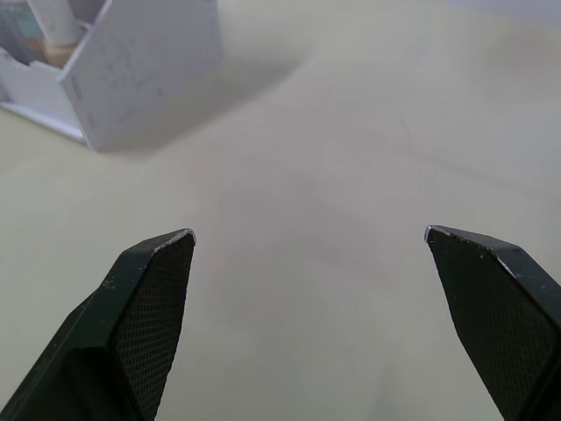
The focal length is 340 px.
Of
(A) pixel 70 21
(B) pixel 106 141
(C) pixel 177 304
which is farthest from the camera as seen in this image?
(B) pixel 106 141

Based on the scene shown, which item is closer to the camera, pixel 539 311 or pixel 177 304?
pixel 539 311

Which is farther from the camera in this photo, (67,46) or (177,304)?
(67,46)

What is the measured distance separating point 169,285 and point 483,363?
0.072 meters

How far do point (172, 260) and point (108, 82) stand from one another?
0.799 ft

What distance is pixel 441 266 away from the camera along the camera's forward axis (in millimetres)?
95

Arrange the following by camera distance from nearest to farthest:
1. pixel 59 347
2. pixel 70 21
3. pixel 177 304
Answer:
pixel 59 347 < pixel 177 304 < pixel 70 21

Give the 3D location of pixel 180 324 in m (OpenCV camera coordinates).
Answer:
(-0.025, 0.029, 0.086)

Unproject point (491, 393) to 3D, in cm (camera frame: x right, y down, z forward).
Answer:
(4.4, 3.9, 7.2)

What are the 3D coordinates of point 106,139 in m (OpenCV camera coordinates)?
(-0.148, -0.058, 0.291)

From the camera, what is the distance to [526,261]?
7.0 cm

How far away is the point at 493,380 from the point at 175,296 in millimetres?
72

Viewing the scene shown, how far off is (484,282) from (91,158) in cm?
29.5

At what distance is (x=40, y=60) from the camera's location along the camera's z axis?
10.95 inches

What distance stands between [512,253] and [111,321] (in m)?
0.079

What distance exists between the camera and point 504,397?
0.222ft

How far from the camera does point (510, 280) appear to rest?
66 mm

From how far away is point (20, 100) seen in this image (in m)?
0.296

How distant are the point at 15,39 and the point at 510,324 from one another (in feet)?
1.212

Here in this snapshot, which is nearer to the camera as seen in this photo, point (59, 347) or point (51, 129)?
point (59, 347)

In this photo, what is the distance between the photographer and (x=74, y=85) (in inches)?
9.68

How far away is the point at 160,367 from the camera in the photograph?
0.072 meters

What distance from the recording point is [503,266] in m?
0.068
